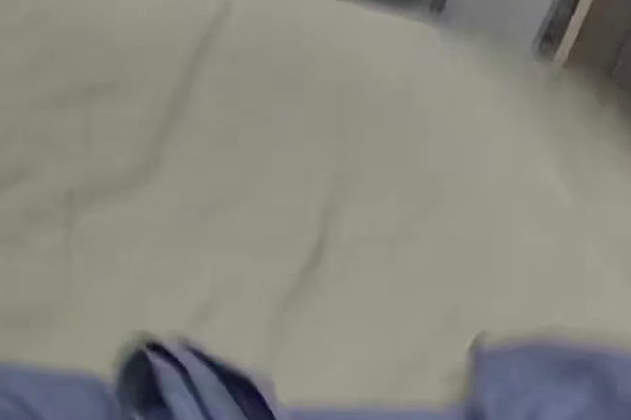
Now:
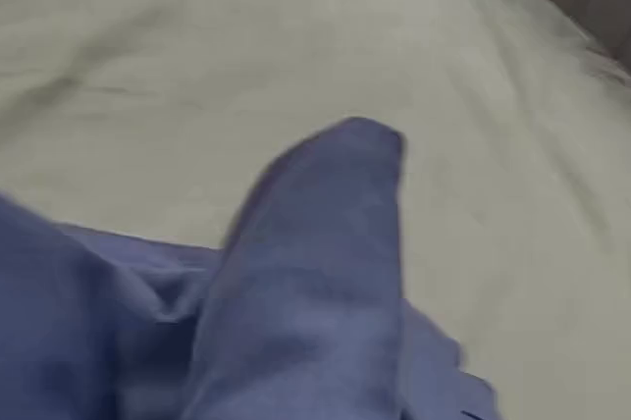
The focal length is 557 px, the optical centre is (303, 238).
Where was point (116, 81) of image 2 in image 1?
[344, 239]
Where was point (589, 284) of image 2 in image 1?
out of view
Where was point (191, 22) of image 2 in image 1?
[362, 181]
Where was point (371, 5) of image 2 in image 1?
[459, 132]
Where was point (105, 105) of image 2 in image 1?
[346, 258]
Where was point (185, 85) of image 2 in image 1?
[382, 235]
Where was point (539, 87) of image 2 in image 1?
[590, 175]
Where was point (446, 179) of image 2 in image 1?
[543, 273]
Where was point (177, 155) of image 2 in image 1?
[398, 286]
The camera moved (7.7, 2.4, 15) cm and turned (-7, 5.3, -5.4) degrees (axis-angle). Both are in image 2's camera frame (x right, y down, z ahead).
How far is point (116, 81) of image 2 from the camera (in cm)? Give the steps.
Same point in image 1: (344, 239)
Lens distortion: too large to triangulate
Estimated depth ≈ 23.1 cm
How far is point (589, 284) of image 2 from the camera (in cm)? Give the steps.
Same point in image 1: out of view, so can't triangulate
Estimated depth ≈ 30.1 cm
